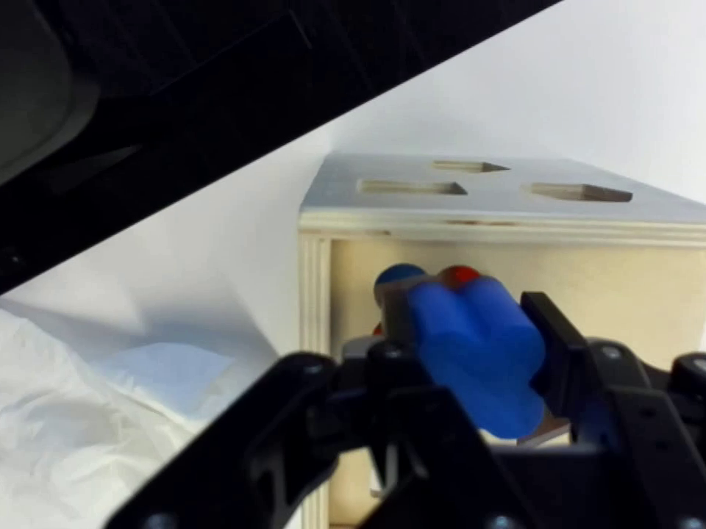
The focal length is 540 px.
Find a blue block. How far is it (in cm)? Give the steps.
Pixel: (490, 371)
Endpoints: (429, 283), (539, 423)
Size in pixels = sqrt((539 - 429)^2 + (423 - 283)^2) = 178 px
True size ≈ 5.0 cm
Depth = focal length * true size / size in pixels = 540 * 5.0 / 178 = 15.2 cm
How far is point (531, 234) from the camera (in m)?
0.169
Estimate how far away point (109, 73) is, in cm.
102.6
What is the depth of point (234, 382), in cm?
31.3
